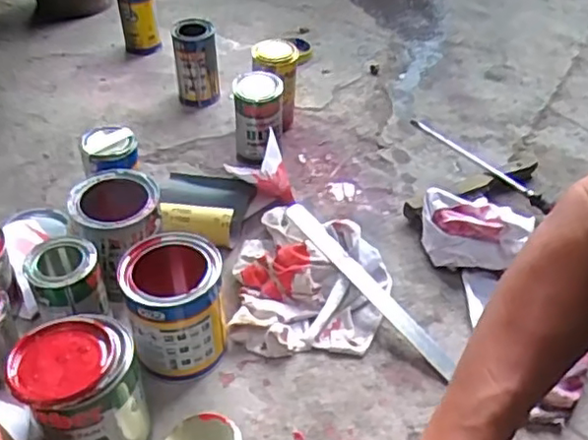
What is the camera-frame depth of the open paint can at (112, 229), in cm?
79.8
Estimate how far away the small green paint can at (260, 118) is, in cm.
99.1
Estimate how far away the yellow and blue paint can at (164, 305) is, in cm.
70.5
